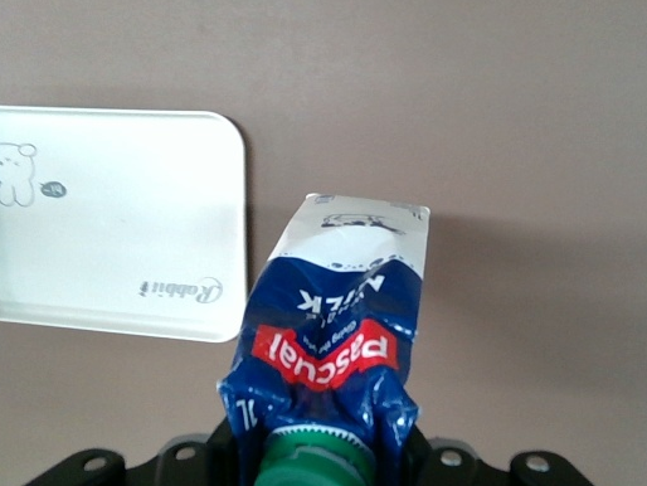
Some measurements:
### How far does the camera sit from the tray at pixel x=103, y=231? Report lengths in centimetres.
50.6

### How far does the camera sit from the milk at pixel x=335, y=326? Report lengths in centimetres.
13.7

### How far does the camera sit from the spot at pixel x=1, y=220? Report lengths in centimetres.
53.0

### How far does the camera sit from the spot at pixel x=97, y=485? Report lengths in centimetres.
10.7

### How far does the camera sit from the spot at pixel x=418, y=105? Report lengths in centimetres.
41.0

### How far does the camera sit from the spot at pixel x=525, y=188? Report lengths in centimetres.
40.6

